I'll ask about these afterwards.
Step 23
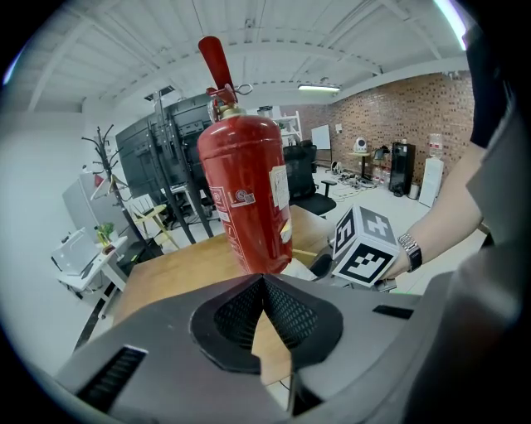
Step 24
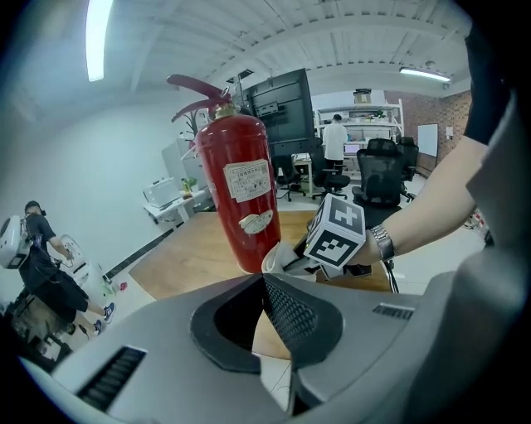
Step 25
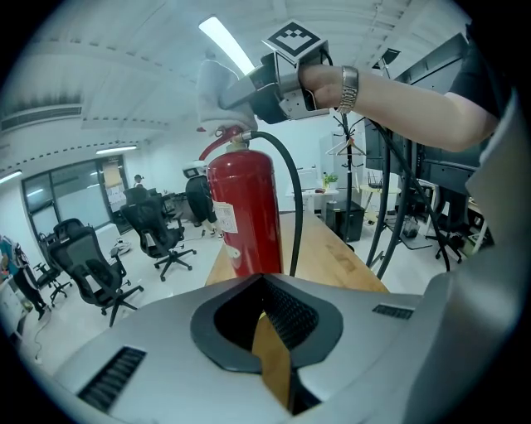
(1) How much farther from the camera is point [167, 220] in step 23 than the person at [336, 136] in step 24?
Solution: 0.77 m
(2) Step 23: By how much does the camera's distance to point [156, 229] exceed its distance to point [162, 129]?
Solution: 1.40 m
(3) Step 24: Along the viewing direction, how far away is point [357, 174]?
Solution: 2.82 m
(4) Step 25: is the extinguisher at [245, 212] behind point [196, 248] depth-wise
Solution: no
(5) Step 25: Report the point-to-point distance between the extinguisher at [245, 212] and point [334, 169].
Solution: 1.87 m
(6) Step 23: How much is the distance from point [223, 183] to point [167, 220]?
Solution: 3.43 m
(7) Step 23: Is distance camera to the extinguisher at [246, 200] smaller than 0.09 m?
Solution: no
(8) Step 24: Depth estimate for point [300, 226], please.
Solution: 0.53 m
